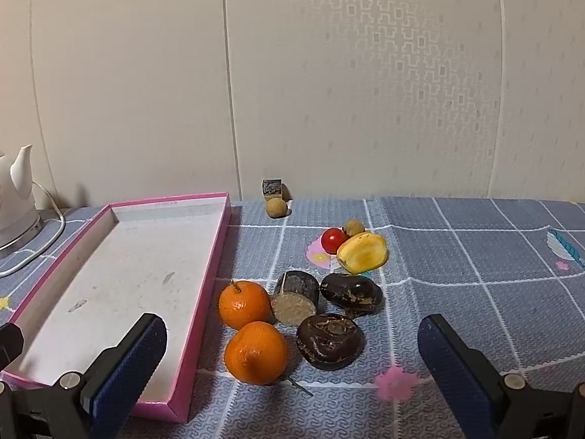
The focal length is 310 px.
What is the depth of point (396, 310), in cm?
23.8
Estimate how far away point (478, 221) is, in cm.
35.6
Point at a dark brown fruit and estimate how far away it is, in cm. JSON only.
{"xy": [329, 342], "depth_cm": 18.8}
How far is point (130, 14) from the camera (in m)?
0.33
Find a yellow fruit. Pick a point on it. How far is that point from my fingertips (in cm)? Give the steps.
Where the fingertips would meet: at (293, 308), depth ~ 12.9 cm
Yellow fruit: at (362, 253), depth ~ 28.6 cm
Forward = object depth - fingertip depth = 28.6 - 12.9 = 15.7 cm
Right of the fingertips ~ 6.7 cm
Down from the fingertips ~ -0.9 cm
Distance = sqrt(forward**2 + right**2 + down**2) = sqrt(15.7**2 + 6.7**2 + (-0.9)**2) = 17.1 cm
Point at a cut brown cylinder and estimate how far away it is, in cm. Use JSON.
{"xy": [296, 295], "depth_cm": 21.8}
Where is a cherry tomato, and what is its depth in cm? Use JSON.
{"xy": [332, 237], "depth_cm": 31.0}
